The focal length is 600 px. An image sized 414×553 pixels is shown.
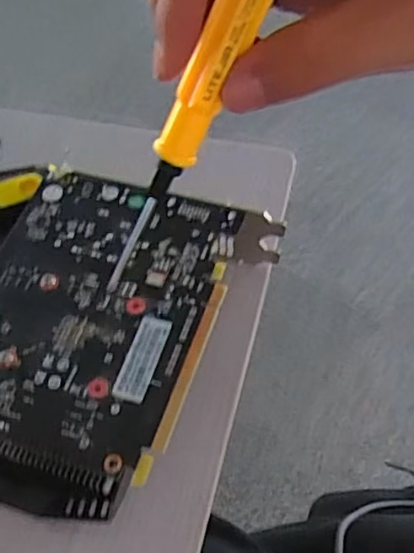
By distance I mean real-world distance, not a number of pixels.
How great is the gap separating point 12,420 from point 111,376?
4.5cm

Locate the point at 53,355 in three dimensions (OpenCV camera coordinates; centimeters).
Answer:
(-6.6, 3.3, 25.1)

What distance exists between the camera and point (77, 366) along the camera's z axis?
0.812 feet

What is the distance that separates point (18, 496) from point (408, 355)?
1.070 meters

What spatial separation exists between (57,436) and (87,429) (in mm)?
12

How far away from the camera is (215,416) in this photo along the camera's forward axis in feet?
0.899

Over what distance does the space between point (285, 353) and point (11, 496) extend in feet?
3.201

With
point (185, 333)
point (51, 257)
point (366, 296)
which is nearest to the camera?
point (185, 333)

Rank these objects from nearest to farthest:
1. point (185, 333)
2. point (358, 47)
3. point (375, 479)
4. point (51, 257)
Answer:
point (358, 47) < point (185, 333) < point (51, 257) < point (375, 479)

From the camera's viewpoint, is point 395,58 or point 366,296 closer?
point 395,58

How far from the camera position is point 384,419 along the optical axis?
3.672 feet

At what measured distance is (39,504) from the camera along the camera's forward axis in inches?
9.65

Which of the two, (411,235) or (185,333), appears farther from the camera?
(411,235)

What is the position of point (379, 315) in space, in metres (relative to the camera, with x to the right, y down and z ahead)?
(0.343, 0.082, 1.262)

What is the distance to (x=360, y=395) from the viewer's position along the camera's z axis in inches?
45.18

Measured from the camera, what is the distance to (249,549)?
397mm

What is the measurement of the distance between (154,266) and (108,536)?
0.123 metres

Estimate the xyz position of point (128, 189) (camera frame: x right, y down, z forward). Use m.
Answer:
(-0.040, -0.043, 0.310)

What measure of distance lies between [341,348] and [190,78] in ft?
3.487

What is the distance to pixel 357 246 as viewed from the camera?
136.8 cm

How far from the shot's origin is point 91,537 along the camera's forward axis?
23.7cm

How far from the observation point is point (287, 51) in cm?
19.7

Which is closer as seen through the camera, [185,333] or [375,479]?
[185,333]
